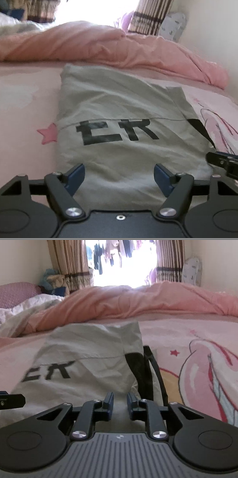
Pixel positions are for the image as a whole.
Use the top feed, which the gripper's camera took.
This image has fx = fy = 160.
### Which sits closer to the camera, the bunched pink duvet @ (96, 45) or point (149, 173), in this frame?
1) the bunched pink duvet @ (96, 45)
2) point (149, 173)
2)

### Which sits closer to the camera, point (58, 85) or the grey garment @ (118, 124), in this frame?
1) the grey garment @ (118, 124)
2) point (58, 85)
1)

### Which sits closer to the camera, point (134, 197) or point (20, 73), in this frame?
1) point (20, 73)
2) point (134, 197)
2)

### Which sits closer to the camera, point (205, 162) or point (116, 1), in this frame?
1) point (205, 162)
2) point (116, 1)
1)

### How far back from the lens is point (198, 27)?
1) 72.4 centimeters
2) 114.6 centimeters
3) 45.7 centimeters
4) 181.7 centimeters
4)

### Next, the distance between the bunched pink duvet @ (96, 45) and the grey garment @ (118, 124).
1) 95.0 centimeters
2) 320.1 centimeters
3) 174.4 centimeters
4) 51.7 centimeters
4)

